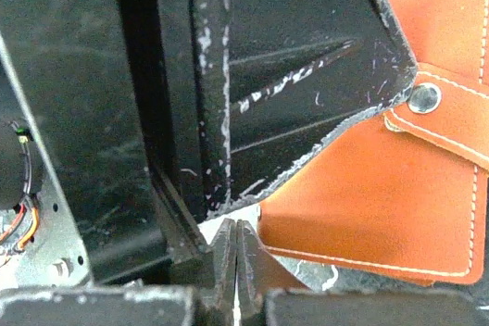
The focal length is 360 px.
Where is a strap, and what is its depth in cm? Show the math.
Pixel: (475, 121)
Endpoints: (439, 146), (470, 80)
Apparent span = √((470 - 439)² + (146 - 80)²) = 73 px
Physical span ≈ 2.1 cm
Depth = focal length · physical span / apparent span = 360 · 2.1 / 73 = 10.4 cm
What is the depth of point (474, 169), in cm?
11.3
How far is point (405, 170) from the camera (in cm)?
12.4
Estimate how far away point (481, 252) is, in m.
0.112
